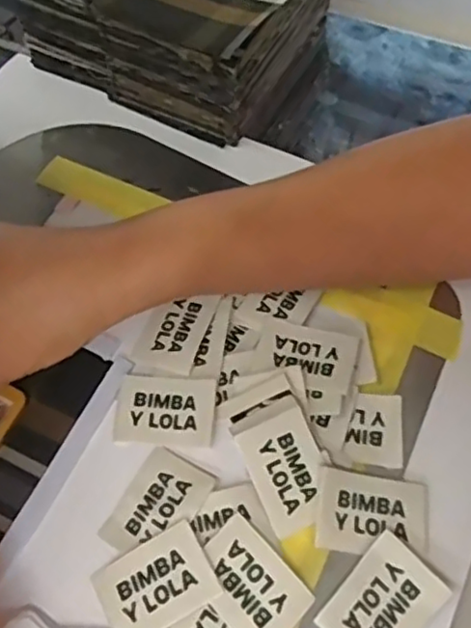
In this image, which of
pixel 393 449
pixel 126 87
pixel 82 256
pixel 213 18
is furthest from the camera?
pixel 126 87

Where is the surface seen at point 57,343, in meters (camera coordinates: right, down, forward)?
(-0.076, 0.013, 0.273)

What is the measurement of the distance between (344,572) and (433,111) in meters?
0.298

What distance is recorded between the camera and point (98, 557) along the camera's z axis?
0.960 ft

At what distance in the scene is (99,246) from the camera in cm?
27.7

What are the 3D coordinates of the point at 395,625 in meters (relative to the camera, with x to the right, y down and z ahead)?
(0.066, 0.128, 0.276)

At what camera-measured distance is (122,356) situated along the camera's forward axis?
0.339 m

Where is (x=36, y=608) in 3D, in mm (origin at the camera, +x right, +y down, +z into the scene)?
(-85, 125, 281)

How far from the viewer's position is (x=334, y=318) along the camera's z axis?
34.4cm

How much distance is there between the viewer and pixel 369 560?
11.25 inches

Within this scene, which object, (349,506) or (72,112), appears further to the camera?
(72,112)

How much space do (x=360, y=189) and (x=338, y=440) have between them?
4.65 inches

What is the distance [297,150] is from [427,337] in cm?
15.0

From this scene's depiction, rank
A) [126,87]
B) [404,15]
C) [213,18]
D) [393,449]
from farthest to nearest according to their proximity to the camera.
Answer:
[404,15] → [126,87] → [213,18] → [393,449]

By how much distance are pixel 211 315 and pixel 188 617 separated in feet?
0.463

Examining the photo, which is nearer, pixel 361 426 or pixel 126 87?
pixel 361 426

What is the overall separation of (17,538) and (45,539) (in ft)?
0.041

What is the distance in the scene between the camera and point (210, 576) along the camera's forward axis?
28.2cm

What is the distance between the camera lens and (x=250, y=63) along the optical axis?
357 mm

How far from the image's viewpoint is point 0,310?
10.67 inches

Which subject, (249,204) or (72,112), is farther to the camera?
(72,112)

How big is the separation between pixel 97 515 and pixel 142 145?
232 mm

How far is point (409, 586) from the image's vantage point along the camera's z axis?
0.920 ft
